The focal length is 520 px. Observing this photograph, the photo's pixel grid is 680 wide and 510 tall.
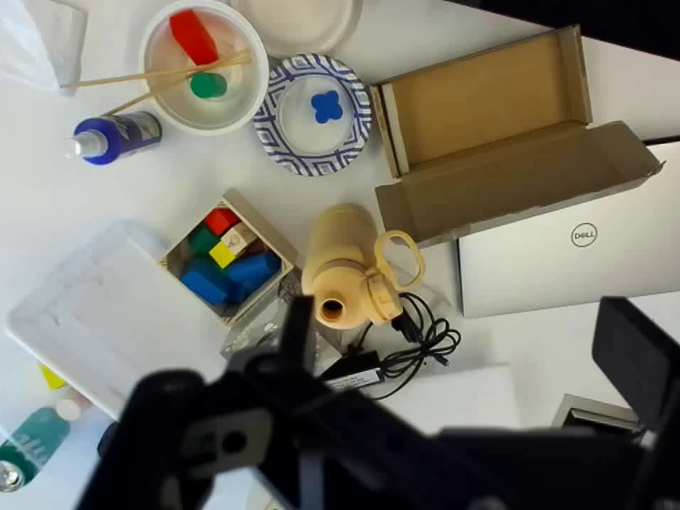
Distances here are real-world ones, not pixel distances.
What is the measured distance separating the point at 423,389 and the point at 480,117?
0.410m

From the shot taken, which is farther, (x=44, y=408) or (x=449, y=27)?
(x=44, y=408)

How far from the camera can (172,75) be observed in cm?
64.7

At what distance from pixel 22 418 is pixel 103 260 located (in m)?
0.345

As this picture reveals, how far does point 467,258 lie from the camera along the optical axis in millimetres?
746

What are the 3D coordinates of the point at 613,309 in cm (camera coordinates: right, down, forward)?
(7.8, 1.5, 14.5)

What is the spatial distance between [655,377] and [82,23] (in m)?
0.738

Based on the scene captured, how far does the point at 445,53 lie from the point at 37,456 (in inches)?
31.17

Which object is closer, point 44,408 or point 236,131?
point 236,131

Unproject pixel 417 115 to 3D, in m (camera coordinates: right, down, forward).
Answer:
(0.103, -0.184, 0.685)

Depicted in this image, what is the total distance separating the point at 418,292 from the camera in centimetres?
77.3

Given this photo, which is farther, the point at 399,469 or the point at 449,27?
the point at 449,27

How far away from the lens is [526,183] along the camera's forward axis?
0.599 m

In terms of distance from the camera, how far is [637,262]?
740 mm

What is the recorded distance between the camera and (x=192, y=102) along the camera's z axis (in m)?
0.682

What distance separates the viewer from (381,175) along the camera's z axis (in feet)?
2.361

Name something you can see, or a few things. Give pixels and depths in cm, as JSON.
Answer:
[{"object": "green block", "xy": [202, 241], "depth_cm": 71.0}, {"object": "green cylinder", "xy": [208, 85], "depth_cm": 66.1}, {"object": "plain wood block", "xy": [239, 238], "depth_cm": 70.1}, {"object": "white bowl", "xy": [246, 88], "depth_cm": 65.7}, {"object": "closed laptop", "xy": [635, 234], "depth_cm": 72.4}]

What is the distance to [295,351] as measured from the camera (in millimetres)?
126
